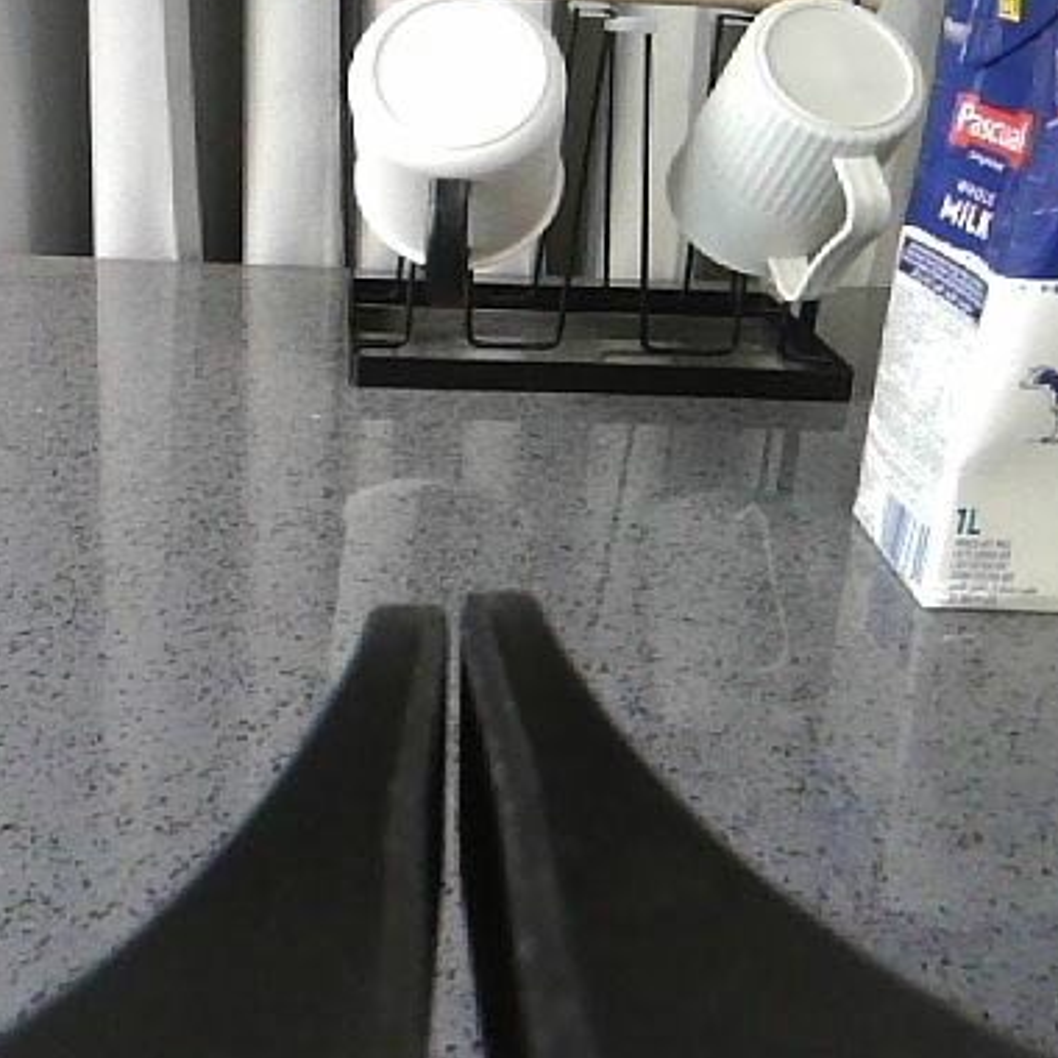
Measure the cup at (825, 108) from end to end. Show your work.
Actual span ≈ 11.7 cm
Opposite edges: (734, 267), (876, 21)
Span in pixels = √((876 - 734)² + (267 - 21)²) = 284 px
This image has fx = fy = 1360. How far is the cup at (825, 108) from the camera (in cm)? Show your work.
Distance from the camera = focal length × actual span / span in pixels = 1360 × 11.7 / 284 = 56.0 cm
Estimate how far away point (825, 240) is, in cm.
58.4
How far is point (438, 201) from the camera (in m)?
0.54
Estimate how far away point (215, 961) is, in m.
0.07
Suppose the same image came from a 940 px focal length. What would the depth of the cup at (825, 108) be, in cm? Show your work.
Distance from the camera = focal length × actual span / span in pixels = 940 × 11.7 / 284 = 38.7 cm
